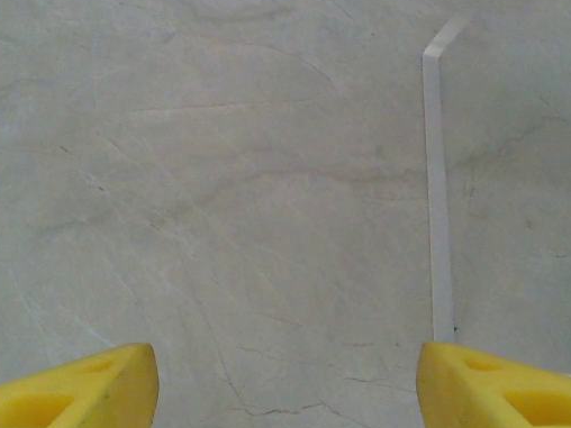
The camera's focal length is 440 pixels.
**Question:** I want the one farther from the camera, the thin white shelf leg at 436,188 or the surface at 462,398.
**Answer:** The thin white shelf leg at 436,188

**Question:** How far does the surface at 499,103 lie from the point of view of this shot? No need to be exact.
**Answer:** Roughly 0.30 m

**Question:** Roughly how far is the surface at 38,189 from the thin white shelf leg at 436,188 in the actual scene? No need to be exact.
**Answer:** Roughly 0.21 m

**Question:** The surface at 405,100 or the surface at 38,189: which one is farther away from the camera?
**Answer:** The surface at 405,100

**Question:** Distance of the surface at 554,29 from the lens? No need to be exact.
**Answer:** Roughly 0.34 m

